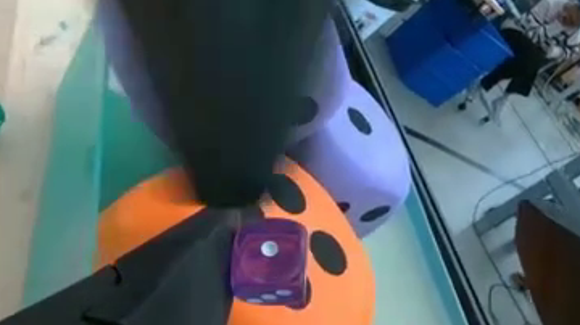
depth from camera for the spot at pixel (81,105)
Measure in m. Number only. 0.211
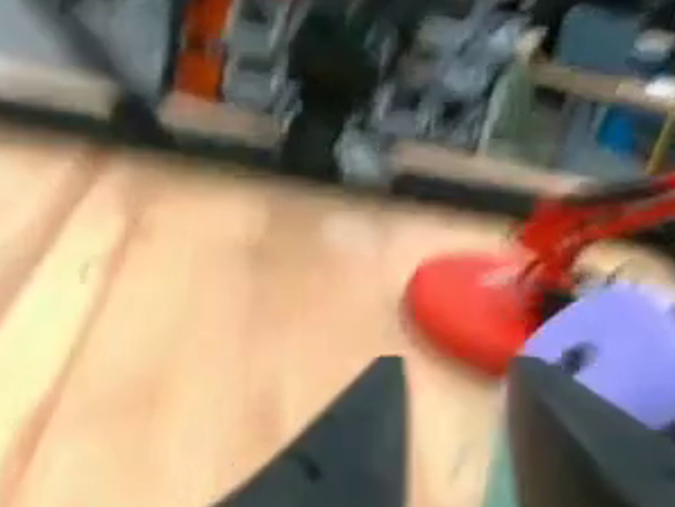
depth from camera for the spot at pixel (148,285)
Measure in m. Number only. 0.475
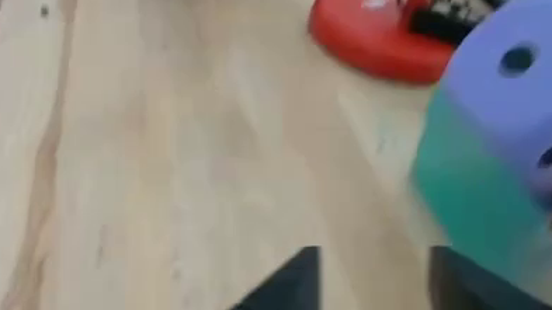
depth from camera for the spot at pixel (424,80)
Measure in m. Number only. 0.386
